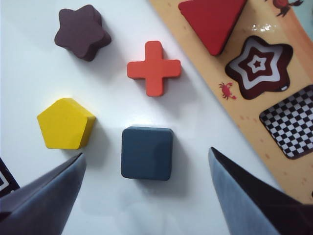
How far does the camera sit from the cube seen at (147, 146)?
[A] 152 mm
[B] 15 mm
[C] 70 mm
[D] 32 mm
A
Grasp planning: width of the cube seen at (147, 146)?
[A] 17 mm
[B] 35 mm
B
